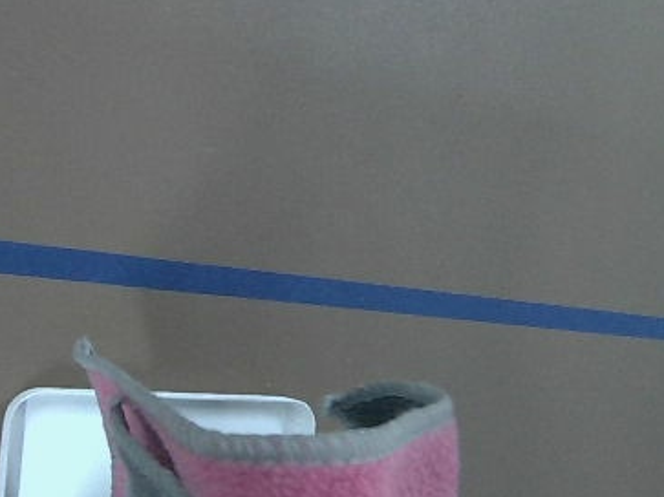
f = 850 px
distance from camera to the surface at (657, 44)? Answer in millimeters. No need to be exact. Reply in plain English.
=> Seen from the camera, the surface at (657, 44) lies at a depth of 399 millimetres.
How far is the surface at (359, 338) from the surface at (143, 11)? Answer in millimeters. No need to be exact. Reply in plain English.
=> The distance separating the surface at (359, 338) and the surface at (143, 11) is roughly 138 millimetres.
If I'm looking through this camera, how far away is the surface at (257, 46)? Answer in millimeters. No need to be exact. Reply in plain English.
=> The photo places the surface at (257, 46) at a depth of 295 millimetres.
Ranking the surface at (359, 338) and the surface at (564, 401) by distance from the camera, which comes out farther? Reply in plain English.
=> Measured from the camera, the farther of the surface at (359, 338) and the surface at (564, 401) is the surface at (564, 401).
